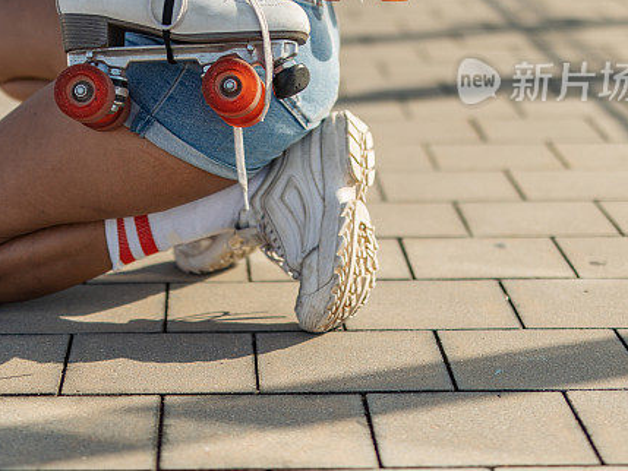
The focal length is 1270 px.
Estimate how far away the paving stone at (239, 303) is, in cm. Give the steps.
Edge pixels: (168, 306), (294, 306)
Physical size ≈ 25.7 cm
Size in the image = 294 - 168 = 126 px
Depth = focal length × physical size / size in the image = 1270 × 25.7 / 126 = 259.0 cm
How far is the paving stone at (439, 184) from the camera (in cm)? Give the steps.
Edge pixels: (381, 187), (512, 185)
Physical size ≈ 34.6 cm
Size in the image = √((512 - 381)² + (187 - 185)²) = 131 px
Depth = focal length × physical size / size in the image = 1270 × 34.6 / 131 = 335.4 cm
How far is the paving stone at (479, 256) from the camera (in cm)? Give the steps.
Edge pixels: (409, 258), (564, 257)
Physical size ≈ 34.6 cm
Size in the image = √((564 - 409)² + (258 - 257)²) = 155 px
Depth = focal length × physical size / size in the image = 1270 × 34.6 / 155 = 283.5 cm
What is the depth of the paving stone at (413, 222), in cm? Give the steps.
Edge pixels: (372, 219), (460, 219)
Physical size ≈ 21.4 cm
Size in the image = 460 - 372 = 88 px
Depth = focal length × physical size / size in the image = 1270 × 21.4 / 88 = 308.8 cm
